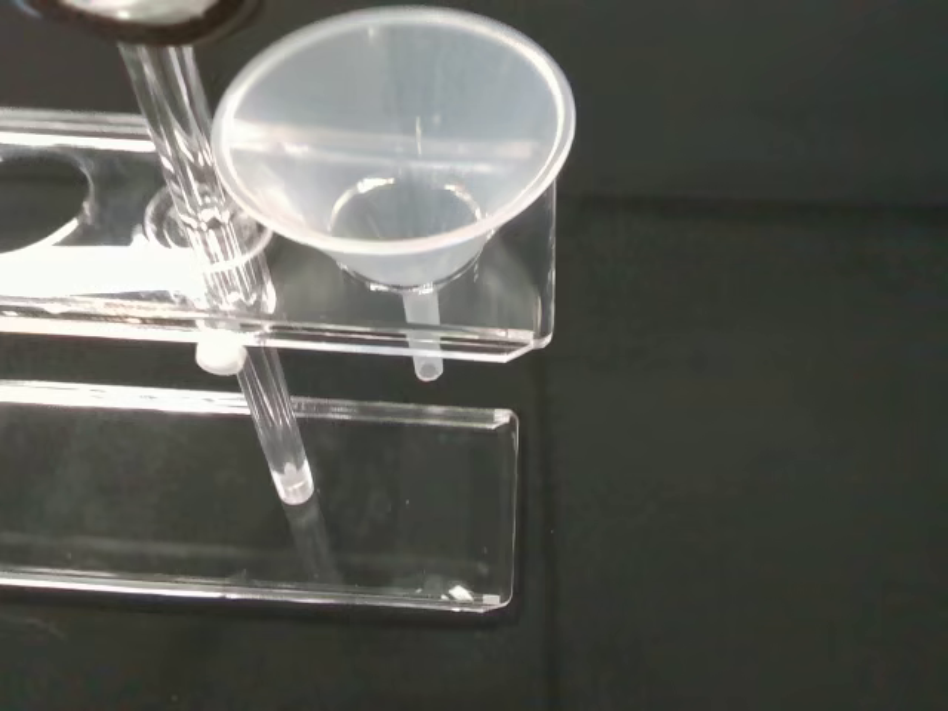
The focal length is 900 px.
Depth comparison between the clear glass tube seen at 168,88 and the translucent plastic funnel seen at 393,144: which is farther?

the translucent plastic funnel

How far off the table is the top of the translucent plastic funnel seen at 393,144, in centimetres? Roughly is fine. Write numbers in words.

twenty-two centimetres

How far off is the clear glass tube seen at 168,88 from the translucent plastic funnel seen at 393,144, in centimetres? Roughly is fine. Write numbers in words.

seven centimetres

